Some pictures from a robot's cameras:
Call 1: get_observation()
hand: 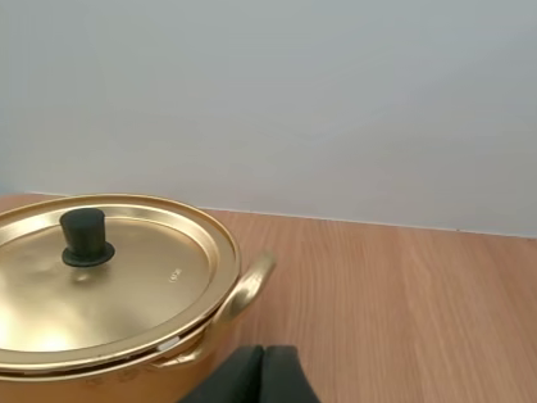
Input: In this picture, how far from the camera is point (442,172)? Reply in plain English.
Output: Roughly 46.5 cm from the viewpoint.
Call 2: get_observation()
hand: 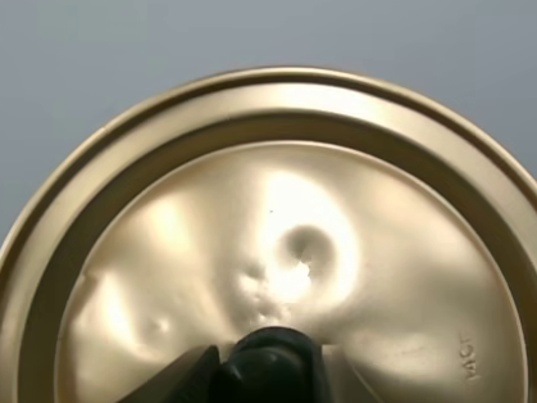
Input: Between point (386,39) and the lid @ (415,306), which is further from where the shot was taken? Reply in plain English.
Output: That would be point (386,39).
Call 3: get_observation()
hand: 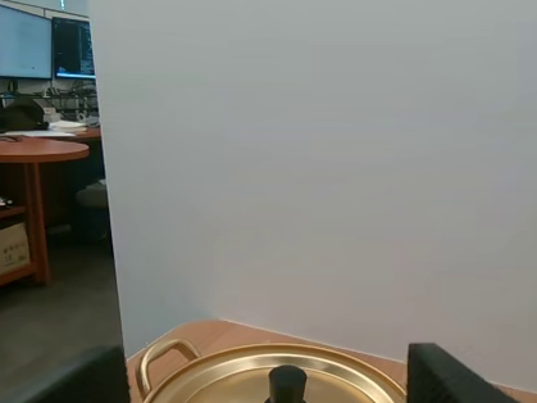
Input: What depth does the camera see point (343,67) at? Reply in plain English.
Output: 45.7 cm, roughly.
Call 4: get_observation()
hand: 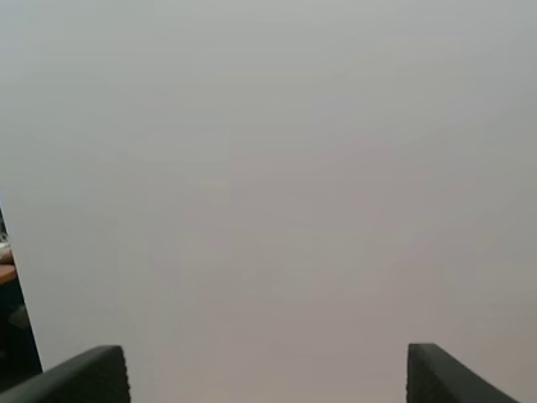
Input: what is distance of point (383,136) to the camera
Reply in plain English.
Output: Estimated at 45.6 cm.
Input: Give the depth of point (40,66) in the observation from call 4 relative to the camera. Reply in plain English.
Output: Roughly 55.8 cm.
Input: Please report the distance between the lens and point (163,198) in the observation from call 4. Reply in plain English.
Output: Around 52.9 cm.
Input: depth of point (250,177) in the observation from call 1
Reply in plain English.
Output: Approximately 49.7 cm.
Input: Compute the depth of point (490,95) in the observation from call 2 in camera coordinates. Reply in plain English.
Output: 37.8 cm.
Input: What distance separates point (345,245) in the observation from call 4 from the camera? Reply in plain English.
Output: Roughly 47.3 cm.
